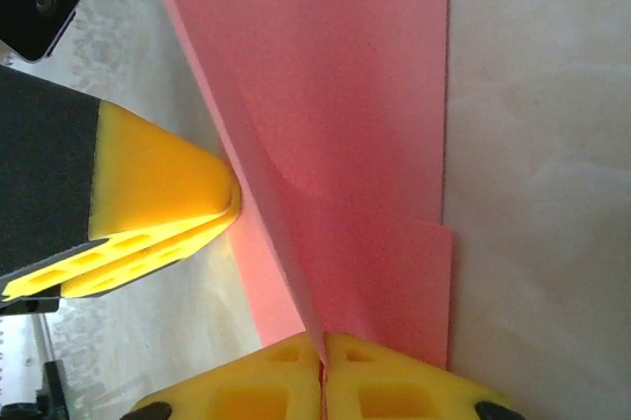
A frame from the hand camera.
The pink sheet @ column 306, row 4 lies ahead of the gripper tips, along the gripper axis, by 0.05 m.
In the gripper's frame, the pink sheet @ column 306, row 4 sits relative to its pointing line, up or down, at 0.06 m up.
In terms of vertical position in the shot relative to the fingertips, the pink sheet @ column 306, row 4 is further up.
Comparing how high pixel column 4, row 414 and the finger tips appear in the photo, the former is lower.
